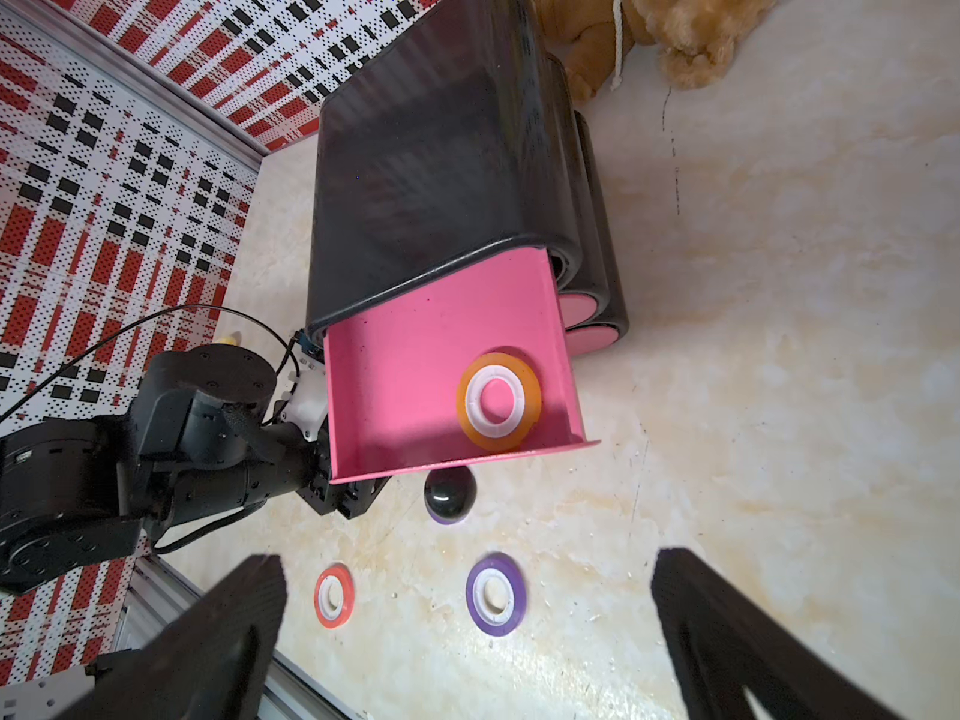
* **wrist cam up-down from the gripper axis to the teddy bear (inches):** 6.3 up
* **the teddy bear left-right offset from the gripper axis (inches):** 7.3 right
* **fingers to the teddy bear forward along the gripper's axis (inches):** 13.4
